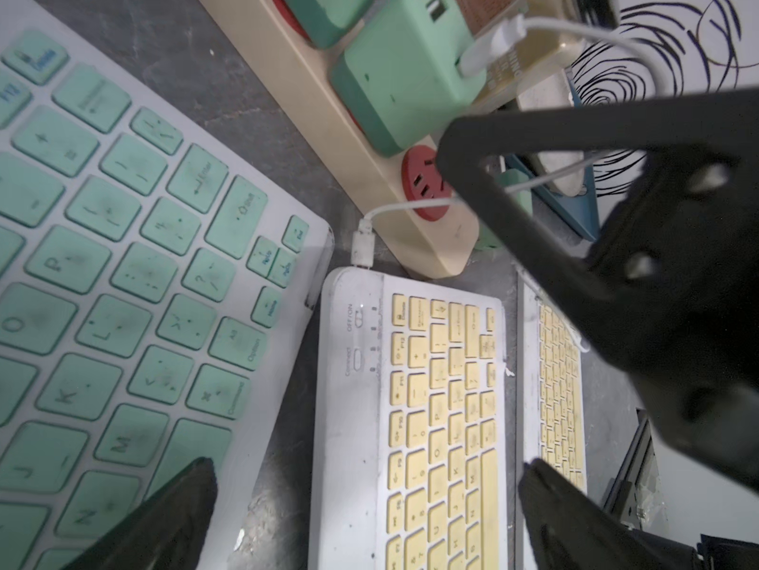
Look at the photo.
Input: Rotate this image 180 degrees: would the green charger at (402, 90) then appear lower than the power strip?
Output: Yes.
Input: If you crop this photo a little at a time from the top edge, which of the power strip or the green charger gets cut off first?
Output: The green charger.
